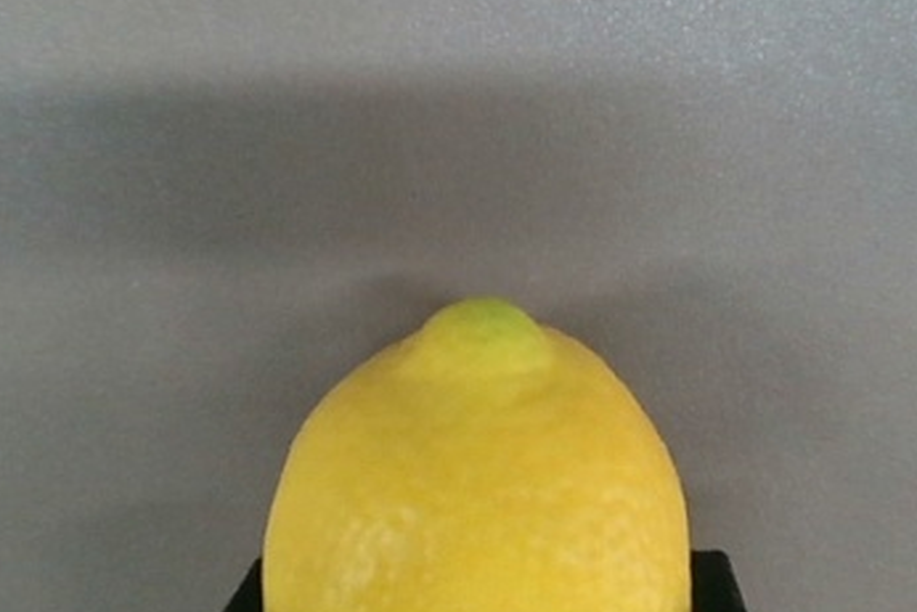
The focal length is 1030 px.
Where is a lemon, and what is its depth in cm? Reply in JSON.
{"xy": [478, 600], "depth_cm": 12.5}
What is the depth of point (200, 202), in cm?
17.6
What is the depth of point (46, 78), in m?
0.17
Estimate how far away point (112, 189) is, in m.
0.18
